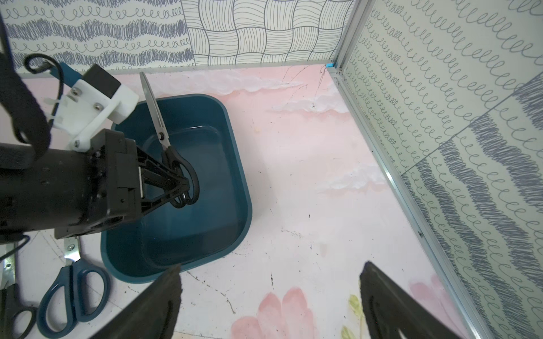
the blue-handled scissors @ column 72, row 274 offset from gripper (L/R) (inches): 10 to the left
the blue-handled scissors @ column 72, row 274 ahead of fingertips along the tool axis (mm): 91
